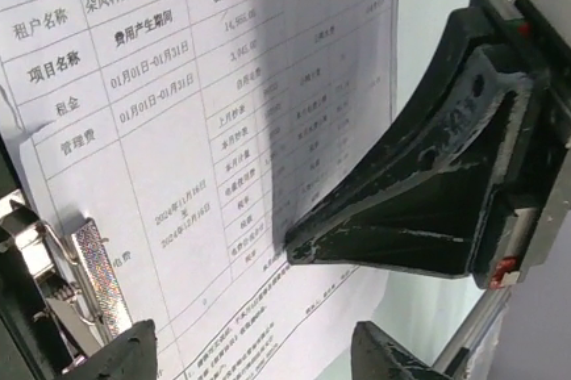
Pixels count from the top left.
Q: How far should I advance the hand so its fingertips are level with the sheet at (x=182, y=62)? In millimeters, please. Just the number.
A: 79
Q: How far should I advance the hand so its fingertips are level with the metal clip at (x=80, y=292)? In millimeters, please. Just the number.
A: 20
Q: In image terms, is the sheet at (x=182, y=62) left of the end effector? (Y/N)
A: Y
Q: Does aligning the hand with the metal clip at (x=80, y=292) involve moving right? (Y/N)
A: N
